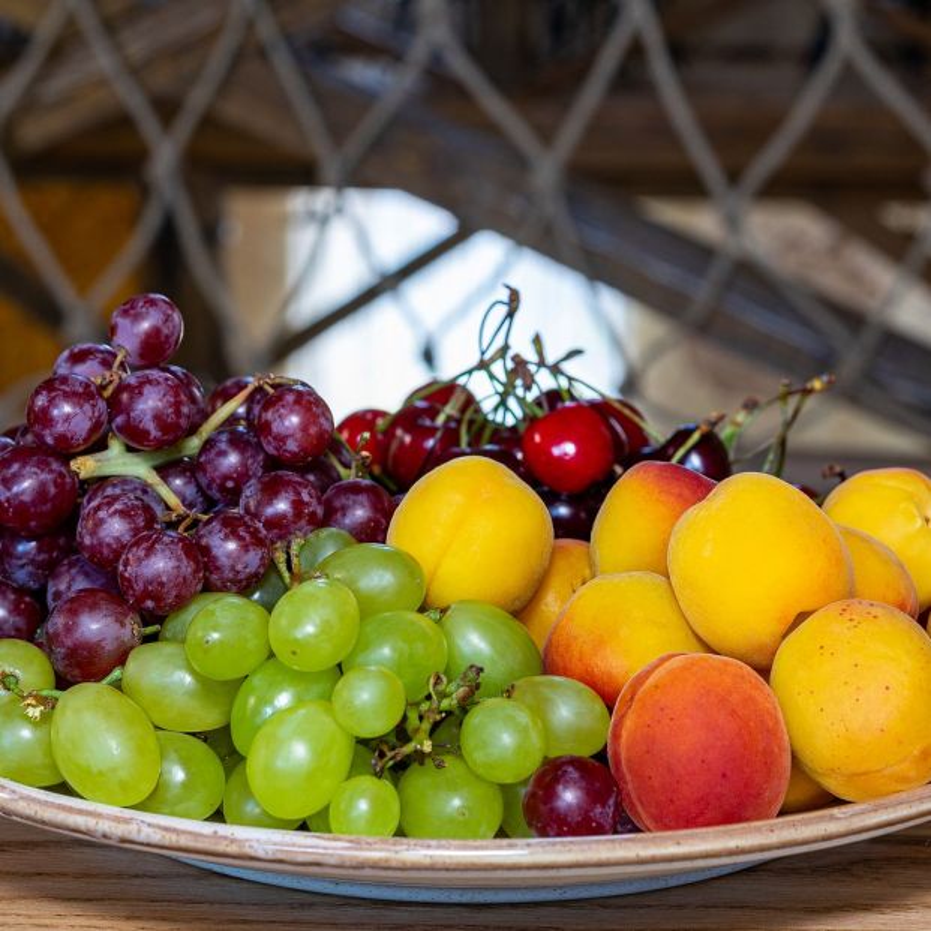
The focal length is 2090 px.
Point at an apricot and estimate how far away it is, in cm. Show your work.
Position in the image: (754, 564)
Edges: (705, 640), (801, 492)
Apparent size = √((801 − 705)² + (640 − 492)²) = 176 px
Actual size ≈ 4.2 cm
Distance from the camera = focal length × actual size ÷ apparent size = 2090 × 4.2 ÷ 176 = 49.9 cm
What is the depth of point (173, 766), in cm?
47.5
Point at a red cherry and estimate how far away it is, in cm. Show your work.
Position in the image: (568, 449)
Edges: (523, 459), (610, 438)
Apparent size = √((610 − 523)² + (459 − 438)²) = 89 px
Actual size ≈ 2.5 cm
Distance from the camera = focal length × actual size ÷ apparent size = 2090 × 2.5 ÷ 89 = 58.7 cm
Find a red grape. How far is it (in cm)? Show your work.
Position in the image: (90, 634)
Edges: (53, 664), (128, 604)
Apparent size = √((128 − 53)² + (664 − 604)²) = 96 px
Actual size ≈ 2.3 cm
Distance from the camera = focal length × actual size ÷ apparent size = 2090 × 2.3 ÷ 96 = 50.1 cm
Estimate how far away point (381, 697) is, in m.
0.46
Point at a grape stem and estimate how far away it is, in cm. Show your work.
Position in the image: (164, 456)
Edges: (81, 478), (288, 380)
Apparent size = √((288 − 81)² + (478 − 380)²) = 229 px
Actual size ≈ 5.8 cm
Distance from the camera = focal length × actual size ÷ apparent size = 2090 × 5.8 ÷ 229 = 52.9 cm
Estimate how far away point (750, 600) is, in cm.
49.3
